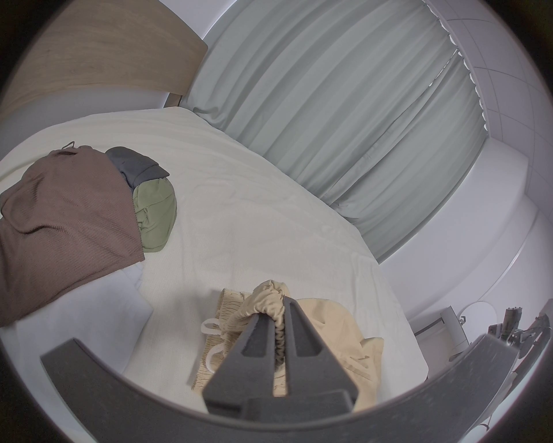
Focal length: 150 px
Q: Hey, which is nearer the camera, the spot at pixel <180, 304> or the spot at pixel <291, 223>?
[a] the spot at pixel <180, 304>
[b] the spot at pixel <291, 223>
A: a
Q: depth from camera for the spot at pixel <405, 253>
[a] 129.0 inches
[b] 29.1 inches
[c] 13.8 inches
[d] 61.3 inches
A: d
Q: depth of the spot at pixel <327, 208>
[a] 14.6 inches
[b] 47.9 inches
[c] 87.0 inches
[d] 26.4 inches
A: b
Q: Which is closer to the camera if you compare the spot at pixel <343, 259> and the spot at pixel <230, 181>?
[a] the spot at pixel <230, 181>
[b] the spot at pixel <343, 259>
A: a
